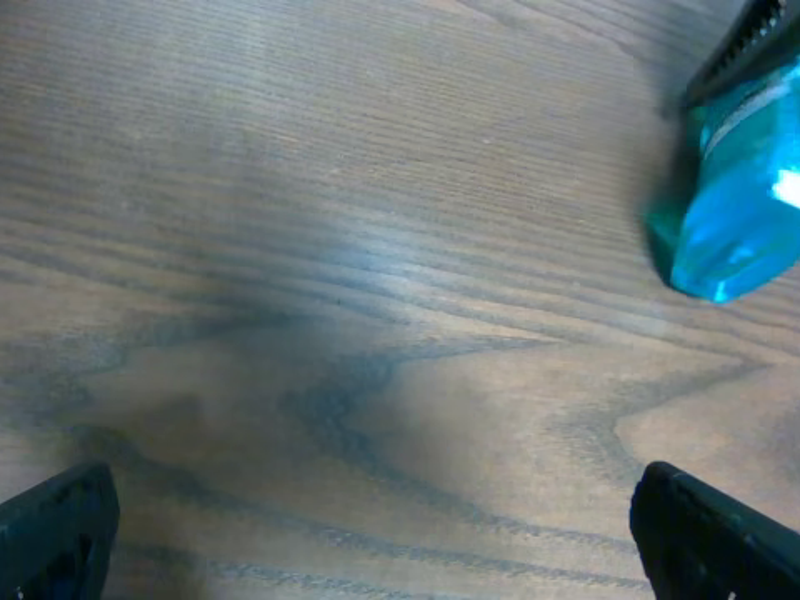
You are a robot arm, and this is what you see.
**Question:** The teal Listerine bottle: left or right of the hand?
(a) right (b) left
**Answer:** a

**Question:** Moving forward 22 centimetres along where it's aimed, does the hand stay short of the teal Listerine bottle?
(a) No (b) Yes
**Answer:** a

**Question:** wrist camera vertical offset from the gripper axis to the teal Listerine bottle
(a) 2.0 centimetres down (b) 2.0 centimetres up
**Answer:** b

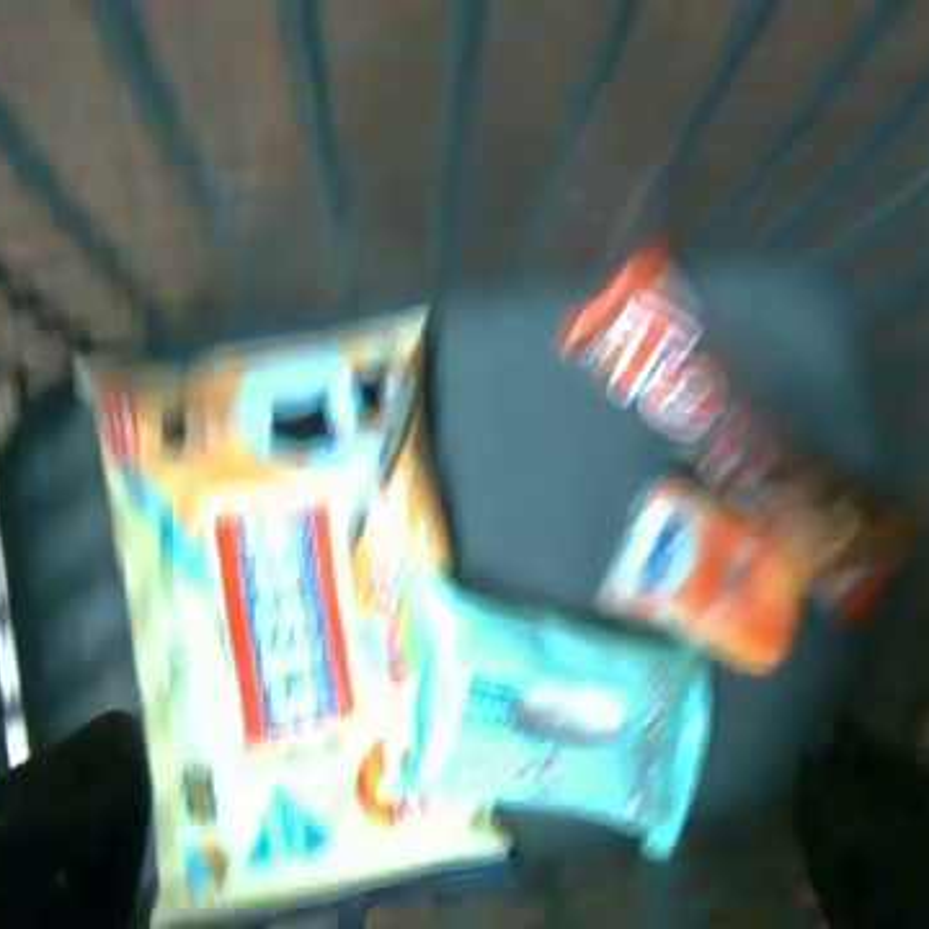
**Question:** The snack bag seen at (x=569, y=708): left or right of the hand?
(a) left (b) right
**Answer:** b

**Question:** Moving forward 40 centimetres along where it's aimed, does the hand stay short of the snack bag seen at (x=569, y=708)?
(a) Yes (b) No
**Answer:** b

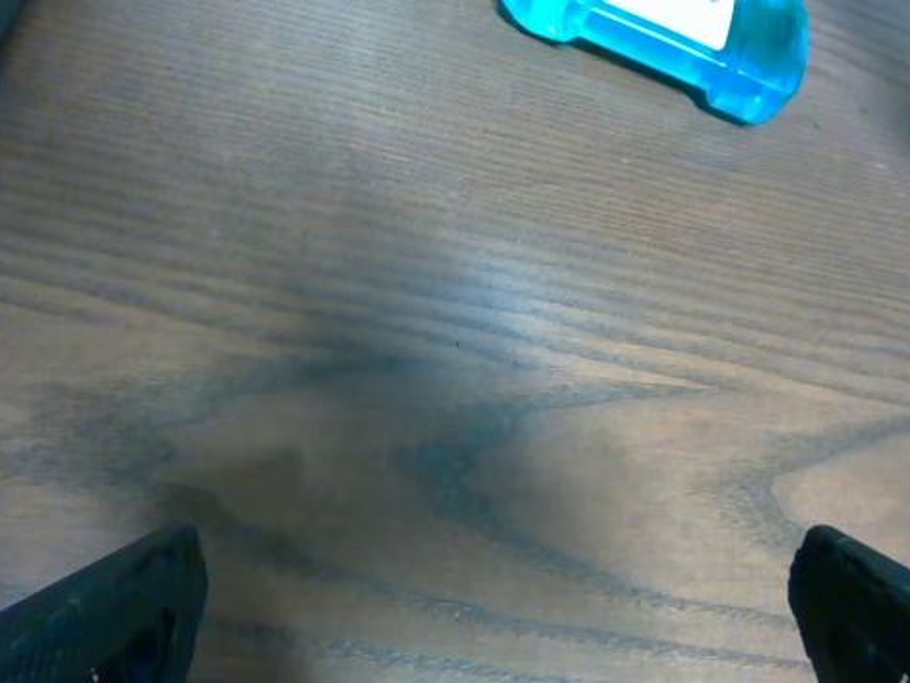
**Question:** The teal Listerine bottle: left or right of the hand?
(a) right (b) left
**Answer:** a

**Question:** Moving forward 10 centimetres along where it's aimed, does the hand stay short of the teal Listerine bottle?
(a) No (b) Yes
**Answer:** b

